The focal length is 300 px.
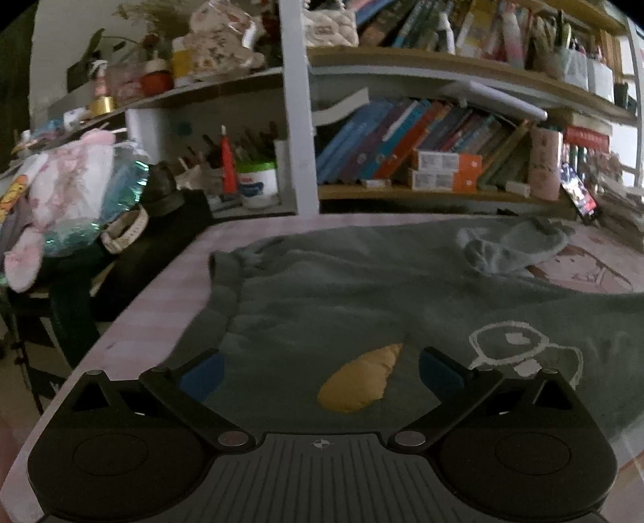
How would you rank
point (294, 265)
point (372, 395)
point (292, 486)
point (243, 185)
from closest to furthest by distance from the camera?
1. point (292, 486)
2. point (372, 395)
3. point (294, 265)
4. point (243, 185)

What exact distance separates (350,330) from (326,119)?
44.7cm

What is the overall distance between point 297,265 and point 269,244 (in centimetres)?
8.0

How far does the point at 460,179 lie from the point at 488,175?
0.349 feet

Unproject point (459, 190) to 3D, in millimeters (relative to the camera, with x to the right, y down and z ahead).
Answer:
(283, -149, 565)

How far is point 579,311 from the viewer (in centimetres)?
22.3

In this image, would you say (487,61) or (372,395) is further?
(487,61)

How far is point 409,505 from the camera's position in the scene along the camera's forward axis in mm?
37

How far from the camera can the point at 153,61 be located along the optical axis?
1.568 ft

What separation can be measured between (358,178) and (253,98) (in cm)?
40.3

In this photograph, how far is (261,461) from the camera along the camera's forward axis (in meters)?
0.050

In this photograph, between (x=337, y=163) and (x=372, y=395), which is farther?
(x=337, y=163)

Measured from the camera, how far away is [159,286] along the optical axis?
1.145ft

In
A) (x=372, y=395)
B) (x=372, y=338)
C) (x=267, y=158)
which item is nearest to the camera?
(x=372, y=395)

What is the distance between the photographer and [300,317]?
9.53 inches

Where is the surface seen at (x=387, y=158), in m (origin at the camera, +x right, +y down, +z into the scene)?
(0.137, -0.219, 0.599)

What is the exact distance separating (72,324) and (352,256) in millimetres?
391

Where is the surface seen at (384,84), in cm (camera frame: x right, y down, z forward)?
(15.7, -45.3, 66.0)

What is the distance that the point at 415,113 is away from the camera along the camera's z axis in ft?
1.830

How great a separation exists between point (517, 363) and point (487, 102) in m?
0.537

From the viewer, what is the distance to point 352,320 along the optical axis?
0.238 m

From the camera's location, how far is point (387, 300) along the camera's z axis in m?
0.257

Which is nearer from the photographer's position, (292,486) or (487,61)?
(292,486)
